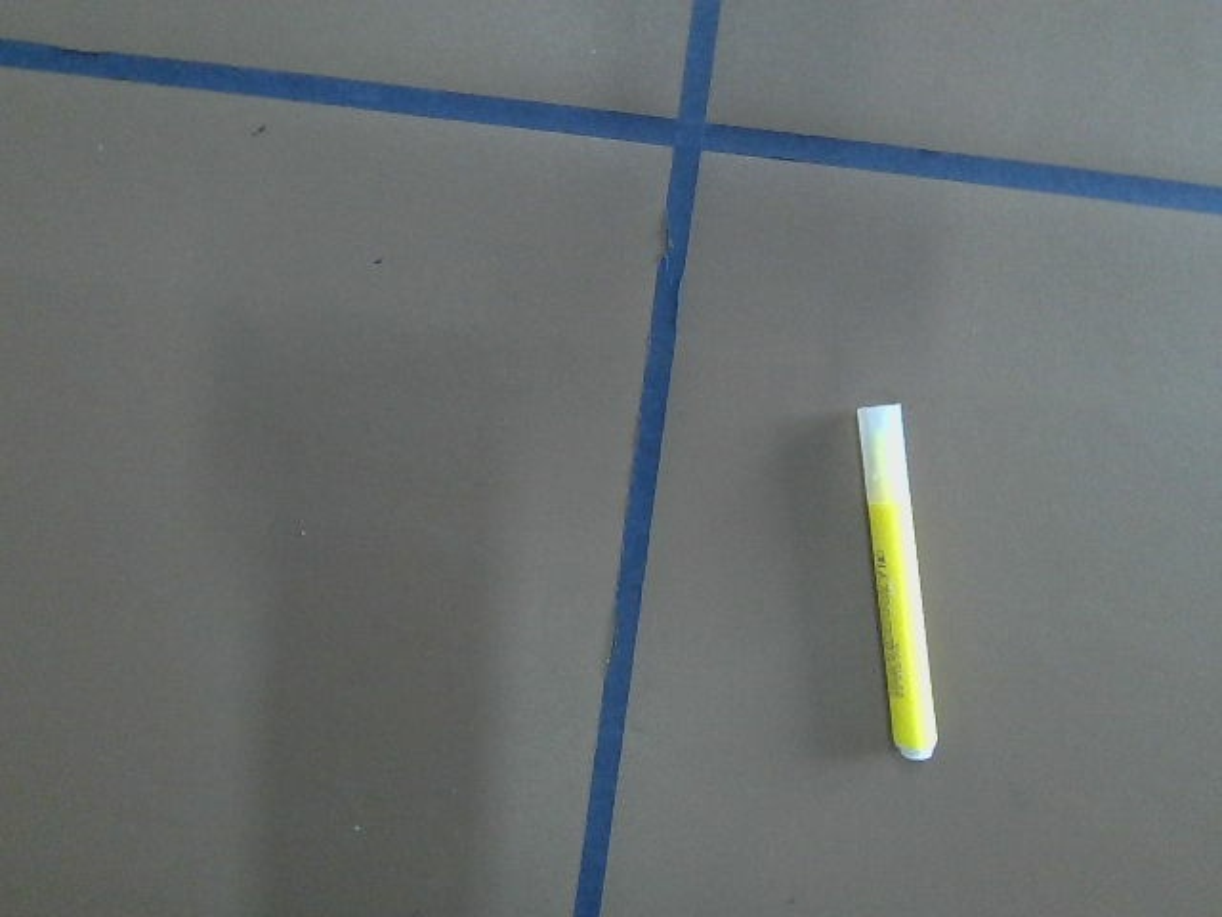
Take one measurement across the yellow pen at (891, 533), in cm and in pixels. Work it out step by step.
Actual size ≈ 13.4 cm
Opposite edges: (878, 407), (917, 759)
Size in the image = sqrt((917 - 878)^2 + (759 - 407)^2) = 354 px
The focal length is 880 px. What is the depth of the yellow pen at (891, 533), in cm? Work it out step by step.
Depth = focal length * actual size / size in the image = 880 * 13.4 / 354 = 33.3 cm
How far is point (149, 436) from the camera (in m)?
0.336
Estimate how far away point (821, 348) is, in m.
0.332
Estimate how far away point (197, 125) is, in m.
0.329
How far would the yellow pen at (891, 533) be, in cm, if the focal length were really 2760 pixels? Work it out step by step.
Depth = focal length * actual size / size in the image = 2760 * 13.4 / 354 = 104.5 cm
